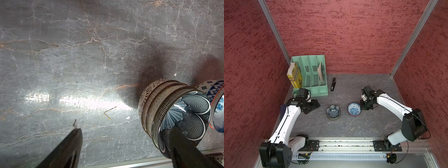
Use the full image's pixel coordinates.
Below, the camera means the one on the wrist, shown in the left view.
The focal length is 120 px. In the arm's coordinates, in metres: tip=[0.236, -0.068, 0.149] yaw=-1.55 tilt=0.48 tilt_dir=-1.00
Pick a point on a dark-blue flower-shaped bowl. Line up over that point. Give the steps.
Dark-blue flower-shaped bowl: at (186, 110)
Where the gripper would land: (94, 80)
Offset right in the picture ≈ 0.162 m
Offset up in the picture ≈ -0.057 m
Picture right, in the arm's axes = (cos(yaw), sin(yaw)) = (cos(-1.55), sin(-1.55)) = (0.021, -1.000)
Picture up, in the arm's axes = (-sin(yaw), cos(yaw)) = (1.000, 0.021)
Move = offset right × picture right + offset up × picture up = 0.162 × (0.021, -1.000) + (-0.057) × (1.000, 0.021) = (-0.054, -0.163) m
Target = tip + move = (0.236, -0.068) + (-0.054, -0.163) = (0.182, -0.231) m
Distance to move = √((-0.054)² + (-0.163)²) = 0.172 m
Lined up already (within 0.02 m)? 0.172 ≥ 0.02, so no
